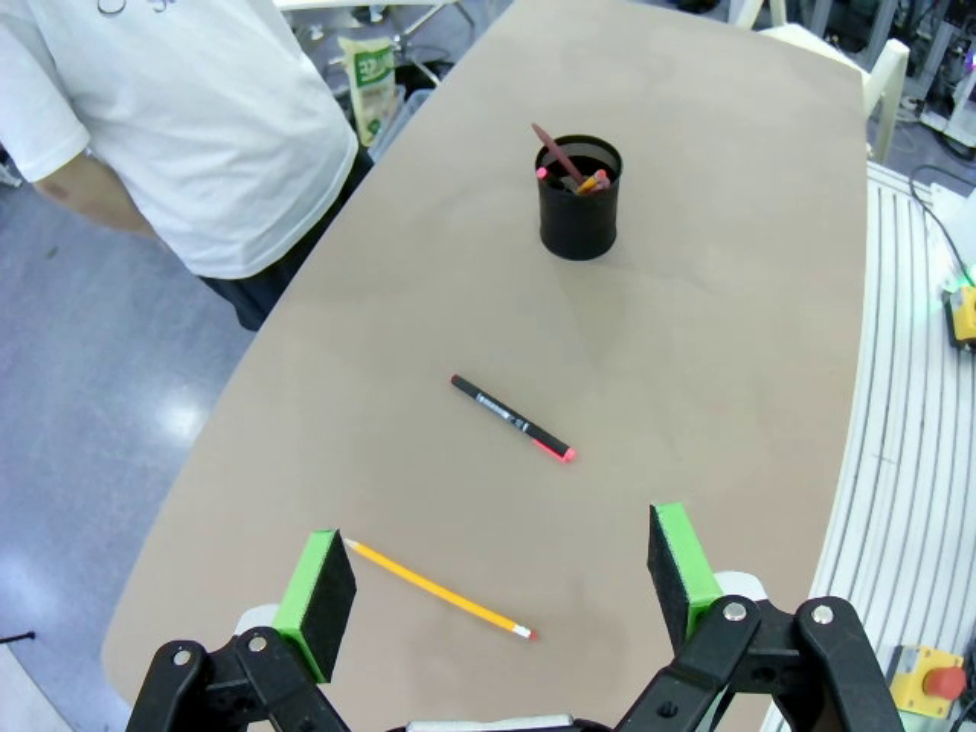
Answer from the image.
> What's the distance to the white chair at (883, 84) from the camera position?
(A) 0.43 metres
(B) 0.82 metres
(B) 0.82 metres
